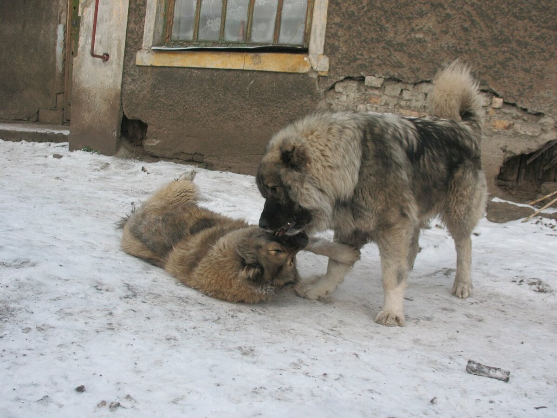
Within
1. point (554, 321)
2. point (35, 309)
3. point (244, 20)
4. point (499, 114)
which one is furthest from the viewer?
point (244, 20)

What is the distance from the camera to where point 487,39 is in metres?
6.02

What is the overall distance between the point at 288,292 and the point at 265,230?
0.78 meters

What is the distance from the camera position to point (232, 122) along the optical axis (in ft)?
24.6

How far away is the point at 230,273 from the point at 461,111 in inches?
97.3

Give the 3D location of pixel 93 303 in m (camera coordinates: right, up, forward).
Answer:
(-1.07, -0.55, 2.85)

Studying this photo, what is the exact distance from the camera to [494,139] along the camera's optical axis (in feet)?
20.6

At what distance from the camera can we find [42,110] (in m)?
12.4

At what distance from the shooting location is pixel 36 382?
1.98 m

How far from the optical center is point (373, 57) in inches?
258

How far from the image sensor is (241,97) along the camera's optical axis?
734 cm

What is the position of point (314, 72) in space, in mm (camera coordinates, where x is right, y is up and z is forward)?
(509, 1909, 6844)

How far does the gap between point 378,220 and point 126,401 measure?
2.08 meters

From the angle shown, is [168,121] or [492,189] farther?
[168,121]

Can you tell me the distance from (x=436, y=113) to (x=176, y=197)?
2.52m

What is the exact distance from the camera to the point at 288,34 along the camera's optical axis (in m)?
7.14

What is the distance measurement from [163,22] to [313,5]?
2629 mm

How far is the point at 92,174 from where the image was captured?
7.34 meters

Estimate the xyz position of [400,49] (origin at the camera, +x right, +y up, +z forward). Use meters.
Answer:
(1.59, 2.08, 6.39)

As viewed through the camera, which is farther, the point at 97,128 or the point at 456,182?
the point at 97,128

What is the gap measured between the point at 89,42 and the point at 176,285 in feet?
21.4

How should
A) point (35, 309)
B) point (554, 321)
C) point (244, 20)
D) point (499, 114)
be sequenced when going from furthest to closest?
point (244, 20) > point (499, 114) > point (554, 321) > point (35, 309)
